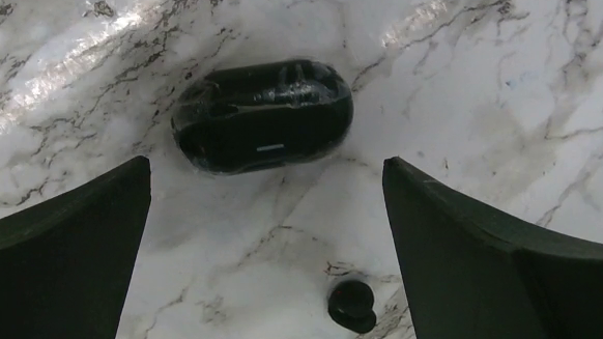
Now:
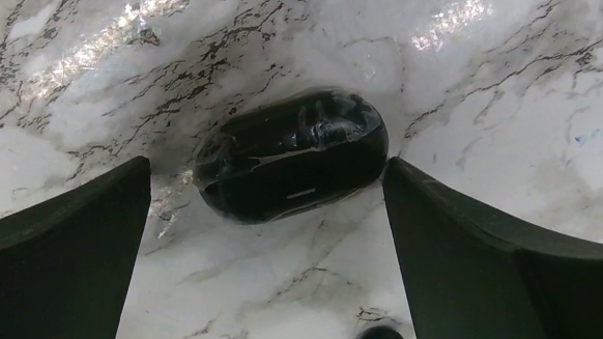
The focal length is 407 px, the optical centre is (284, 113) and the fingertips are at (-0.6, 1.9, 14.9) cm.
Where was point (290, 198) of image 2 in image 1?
[260, 150]
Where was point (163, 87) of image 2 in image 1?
[120, 56]
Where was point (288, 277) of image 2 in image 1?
[256, 237]
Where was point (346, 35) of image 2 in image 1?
out of view
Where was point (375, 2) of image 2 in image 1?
out of view
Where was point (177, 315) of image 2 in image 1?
[151, 286]
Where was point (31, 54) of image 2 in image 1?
out of view
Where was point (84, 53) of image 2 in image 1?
[40, 27]
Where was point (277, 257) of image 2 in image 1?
[243, 218]
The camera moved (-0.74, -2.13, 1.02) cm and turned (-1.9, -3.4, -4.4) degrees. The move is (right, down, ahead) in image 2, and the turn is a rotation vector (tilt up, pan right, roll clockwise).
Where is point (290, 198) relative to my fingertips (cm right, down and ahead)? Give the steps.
Same point in image 1: (260, 150)
Lens distortion: small
Corrected for the turn = (260, 150) rotated by (1.9, 3.4, 4.4) degrees = (282, 135)
Disparity in y = 135 - 198 = -63 px
Pixels from centre = 135 - 113 = 22 px
Depth = (focal length * move down - pixels from centre * move ahead) / disparity = (407 * (-2.13) - 22 * 1.02) / (-63) = (-866.91 - 22.44) / (-63) = -889.35 / (-63) = 14.1 cm
Right of the camera = (x - centre x) * depth / focal length = (290 - 284) * 14.1 / 407 = 0.2 cm
Down from the camera = (y - centre y) * depth / focal length = (198 - 113) * 14.1 / 407 = 2.9 cm
From the fingertips = (right, down, depth) - fingertips = (0.2, 2.9, 14.1) - (-0.6, 1.9, 14.9) = (0.8, 1.0, -0.8) cm
Between the fingers? yes
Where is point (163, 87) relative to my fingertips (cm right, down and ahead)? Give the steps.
Same point in image 1: (120, 56)
Lens distortion: small
Corrected for the turn = (120, 56) rotated by (1.9, 3.4, 4.4) degrees = (152, 32)
Disparity in y = 32 - 87 = -55 px
Pixels from centre = 32 - 113 = -81 px
Depth = (focal length * move down - pixels from centre * move ahead) / disparity = (407 * (-2.13) - (-81) * 1.02) / (-55) = (-866.91 - (-82.62)) / (-55) = -784.29 / (-55) = 14.3 cm
Right of the camera = (x - centre x) * depth / focal length = (163 - 284) * 14.3 / 407 = -4.3 cm
Down from the camera = (y - centre y) * depth / focal length = (87 - 113) * 14.3 / 407 = -0.9 cm
From the fingertips = (right, down, depth) - fingertips = (-4.3, -0.9, 14.3) - (-0.6, 1.9, 14.9) = (-3.7, -2.8, -0.6) cm
Between the fingers? no
